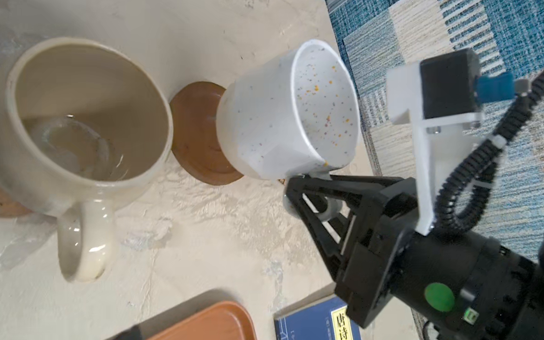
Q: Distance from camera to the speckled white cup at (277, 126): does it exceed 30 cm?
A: Nope.
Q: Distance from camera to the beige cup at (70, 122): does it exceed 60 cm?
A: Nope.
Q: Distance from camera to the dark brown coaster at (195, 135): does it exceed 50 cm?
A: Nope.
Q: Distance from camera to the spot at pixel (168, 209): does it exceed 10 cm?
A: Yep.
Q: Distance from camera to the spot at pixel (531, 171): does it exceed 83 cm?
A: Nope.
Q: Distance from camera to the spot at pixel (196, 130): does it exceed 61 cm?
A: Nope.
